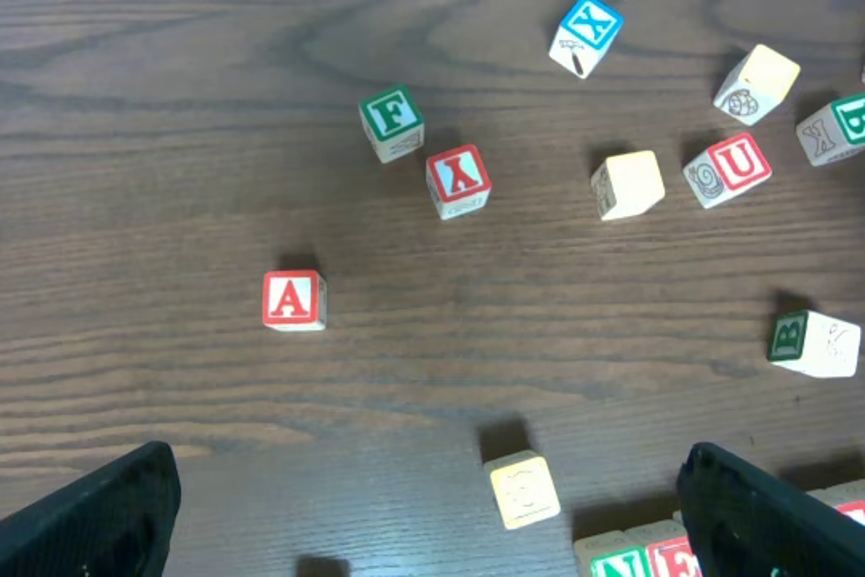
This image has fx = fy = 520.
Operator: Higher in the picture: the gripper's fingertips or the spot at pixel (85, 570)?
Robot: In the picture, the gripper's fingertips appear higher than the spot at pixel (85, 570).
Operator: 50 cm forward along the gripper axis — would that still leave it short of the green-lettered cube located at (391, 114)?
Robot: no
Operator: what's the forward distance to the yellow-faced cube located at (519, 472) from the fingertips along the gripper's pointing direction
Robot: 13.2 cm.
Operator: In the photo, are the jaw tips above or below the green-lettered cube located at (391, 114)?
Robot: In the photo, the jaw tips are below the green-lettered cube located at (391, 114).
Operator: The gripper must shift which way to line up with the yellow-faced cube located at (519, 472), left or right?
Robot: right
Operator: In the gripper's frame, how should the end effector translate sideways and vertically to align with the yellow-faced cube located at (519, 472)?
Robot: In the gripper's own frame, pointing the fingers straight at the yellow-faced cube located at (519, 472) calls for a shift of 5.0 cm to the right and 13.4 cm down.
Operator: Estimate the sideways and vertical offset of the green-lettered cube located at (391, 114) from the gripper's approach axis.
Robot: Move 2.0 cm to the left and 2.9 cm up.
